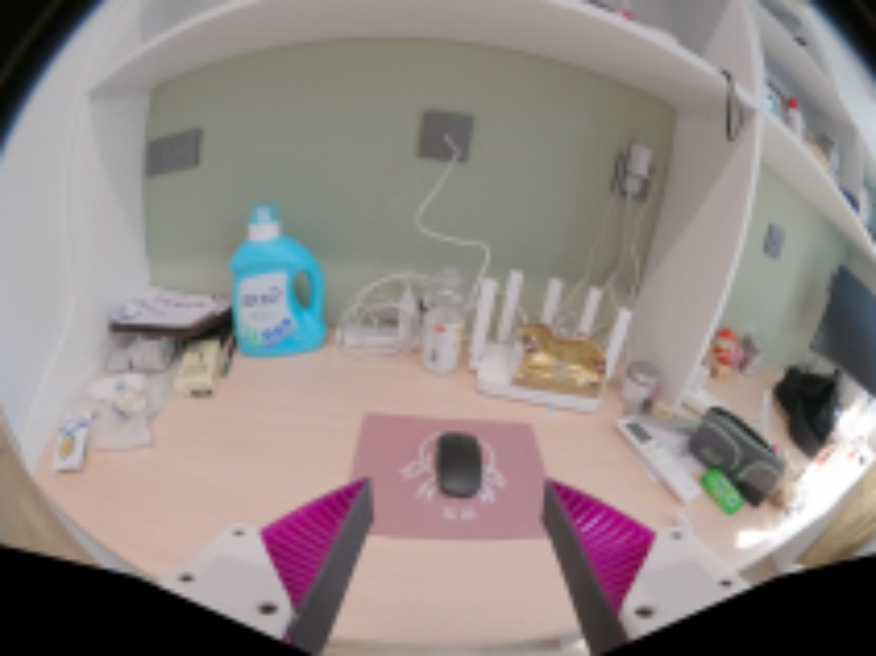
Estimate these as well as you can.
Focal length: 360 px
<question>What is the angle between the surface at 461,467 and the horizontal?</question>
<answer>approximately 6°</answer>
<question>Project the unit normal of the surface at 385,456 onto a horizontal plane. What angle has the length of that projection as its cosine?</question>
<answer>approximately 90°</answer>
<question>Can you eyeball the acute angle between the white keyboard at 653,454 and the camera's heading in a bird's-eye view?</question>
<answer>approximately 24°</answer>
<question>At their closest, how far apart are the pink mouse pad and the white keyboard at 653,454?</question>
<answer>approximately 15.5 centimetres</answer>
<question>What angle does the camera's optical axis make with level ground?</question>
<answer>approximately 27°</answer>
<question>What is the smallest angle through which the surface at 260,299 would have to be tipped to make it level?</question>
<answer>approximately 87°</answer>
